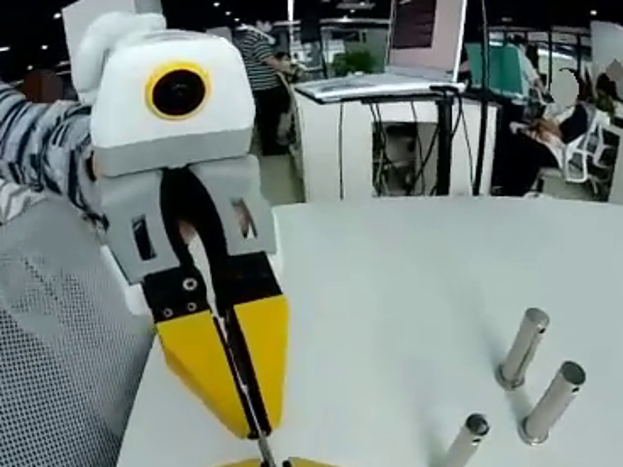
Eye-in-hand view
Depth estimate for pixel 149,207, please. I need it in centimeters.
=> Roughly 14.7 centimetres
I want to know how far pixel 149,207 is from pixel 205,183. I need it in centimeters.
=> Roughly 2.9 centimetres
If you stretched a string from pixel 93,48 straight to pixel 63,251, how long would it be? I need it in centimeters.
=> Roughly 20.2 centimetres
